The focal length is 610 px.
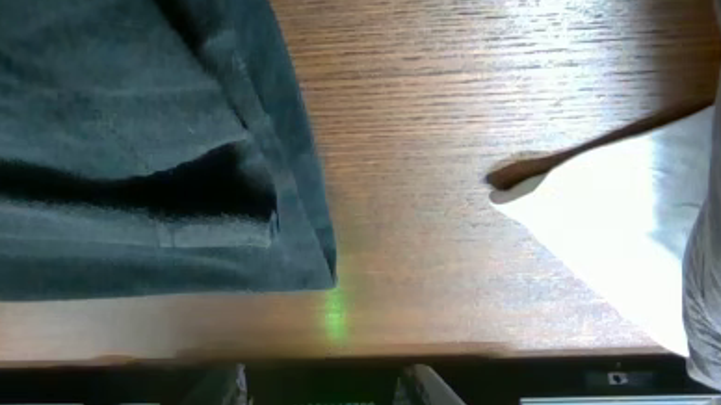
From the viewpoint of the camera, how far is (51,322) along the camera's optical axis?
10.35 inches

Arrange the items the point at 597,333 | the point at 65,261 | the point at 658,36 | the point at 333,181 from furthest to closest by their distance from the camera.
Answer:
1. the point at 597,333
2. the point at 65,261
3. the point at 333,181
4. the point at 658,36

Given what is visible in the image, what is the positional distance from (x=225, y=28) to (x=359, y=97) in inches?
1.46

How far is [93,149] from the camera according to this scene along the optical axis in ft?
0.405

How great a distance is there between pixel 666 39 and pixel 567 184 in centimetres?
5.2

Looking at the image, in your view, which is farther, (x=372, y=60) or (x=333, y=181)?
(x=333, y=181)

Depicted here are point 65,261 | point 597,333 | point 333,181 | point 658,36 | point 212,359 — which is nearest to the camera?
point 658,36

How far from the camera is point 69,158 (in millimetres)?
126

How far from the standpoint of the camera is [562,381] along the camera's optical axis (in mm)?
332

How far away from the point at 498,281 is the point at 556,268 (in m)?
0.021

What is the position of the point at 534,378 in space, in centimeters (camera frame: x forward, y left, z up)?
(33.3, -9.2, -9.3)

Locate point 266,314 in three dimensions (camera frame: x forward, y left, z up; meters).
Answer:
(0.255, 0.040, -0.047)

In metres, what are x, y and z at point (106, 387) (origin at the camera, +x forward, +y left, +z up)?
(0.340, 0.146, -0.106)

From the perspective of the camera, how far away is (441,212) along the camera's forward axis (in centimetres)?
17.6

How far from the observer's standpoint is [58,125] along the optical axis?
0.115 m

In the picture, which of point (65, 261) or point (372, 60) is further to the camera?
point (65, 261)

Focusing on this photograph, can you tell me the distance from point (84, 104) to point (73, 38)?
1.9cm

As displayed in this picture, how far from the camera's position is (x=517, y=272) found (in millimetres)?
219

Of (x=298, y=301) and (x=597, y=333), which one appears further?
(x=597, y=333)

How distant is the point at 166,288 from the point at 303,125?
0.096 meters

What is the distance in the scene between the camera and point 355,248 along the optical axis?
0.197 meters

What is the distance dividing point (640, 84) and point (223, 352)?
9.70 inches

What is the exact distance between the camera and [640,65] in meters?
0.122
